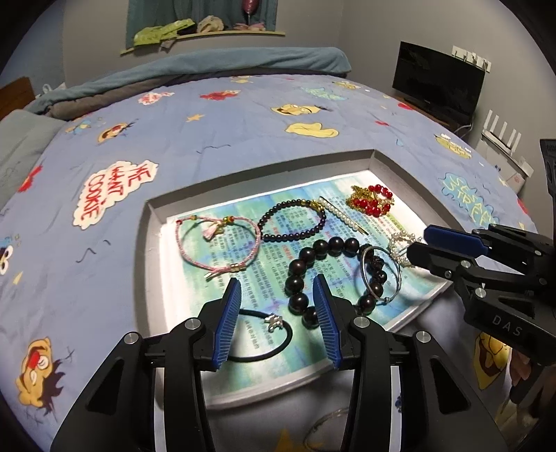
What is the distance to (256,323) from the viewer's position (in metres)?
0.15

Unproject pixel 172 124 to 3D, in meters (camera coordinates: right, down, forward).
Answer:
(-0.241, -0.241, 0.404)

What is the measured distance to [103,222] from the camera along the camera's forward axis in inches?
8.02

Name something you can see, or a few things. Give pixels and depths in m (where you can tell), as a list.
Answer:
- tray [149,243]: 0.173 m
- dark bead bracelet [314,274]

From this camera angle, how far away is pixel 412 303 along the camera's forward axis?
0.493ft

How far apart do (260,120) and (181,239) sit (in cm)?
32.0

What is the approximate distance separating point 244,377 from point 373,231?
0.18 m

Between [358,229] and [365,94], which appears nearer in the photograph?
[358,229]

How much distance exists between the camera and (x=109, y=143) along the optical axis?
35.7 centimetres

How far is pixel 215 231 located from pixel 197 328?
13.6cm

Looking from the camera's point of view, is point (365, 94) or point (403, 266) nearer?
point (403, 266)

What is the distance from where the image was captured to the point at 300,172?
24.3 centimetres

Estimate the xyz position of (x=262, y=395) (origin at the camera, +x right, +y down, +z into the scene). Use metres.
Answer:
(-0.008, 0.088, 0.089)

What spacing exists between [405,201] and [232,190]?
21.1 cm

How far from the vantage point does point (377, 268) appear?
167 mm

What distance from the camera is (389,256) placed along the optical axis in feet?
0.61

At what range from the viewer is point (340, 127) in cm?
39.6

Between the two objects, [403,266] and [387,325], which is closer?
[387,325]
